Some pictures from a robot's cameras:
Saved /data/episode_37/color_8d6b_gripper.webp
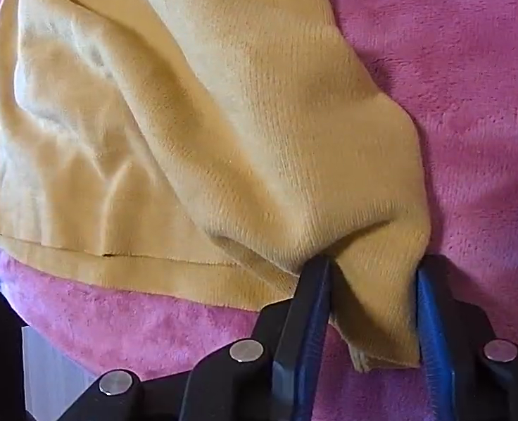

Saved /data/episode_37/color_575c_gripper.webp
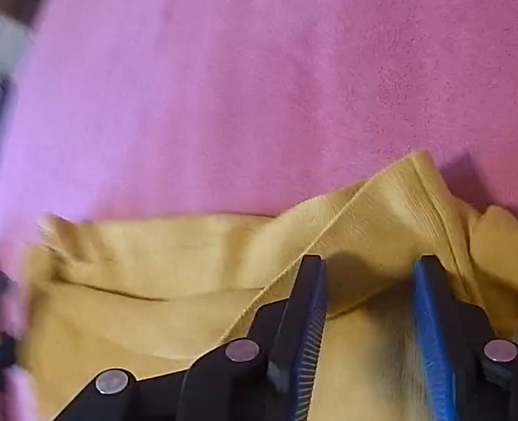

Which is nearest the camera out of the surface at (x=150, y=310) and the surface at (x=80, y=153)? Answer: The surface at (x=150, y=310)
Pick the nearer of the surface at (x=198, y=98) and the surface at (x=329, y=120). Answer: The surface at (x=329, y=120)
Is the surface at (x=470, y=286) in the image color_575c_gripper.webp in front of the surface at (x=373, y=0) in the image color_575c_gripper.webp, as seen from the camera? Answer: Yes
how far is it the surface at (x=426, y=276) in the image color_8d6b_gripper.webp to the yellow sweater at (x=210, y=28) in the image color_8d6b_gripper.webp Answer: 94 millimetres
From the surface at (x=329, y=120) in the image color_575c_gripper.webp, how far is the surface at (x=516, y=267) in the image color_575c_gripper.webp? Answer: 110 millimetres
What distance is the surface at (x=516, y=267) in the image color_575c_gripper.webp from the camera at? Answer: 116 millimetres
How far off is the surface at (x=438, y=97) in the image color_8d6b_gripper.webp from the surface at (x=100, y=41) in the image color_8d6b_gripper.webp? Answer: 134 millimetres
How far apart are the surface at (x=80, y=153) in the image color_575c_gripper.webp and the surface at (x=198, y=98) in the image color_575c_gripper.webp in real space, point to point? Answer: 193 millimetres
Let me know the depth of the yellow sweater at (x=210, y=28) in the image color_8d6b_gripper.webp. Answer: 124 millimetres
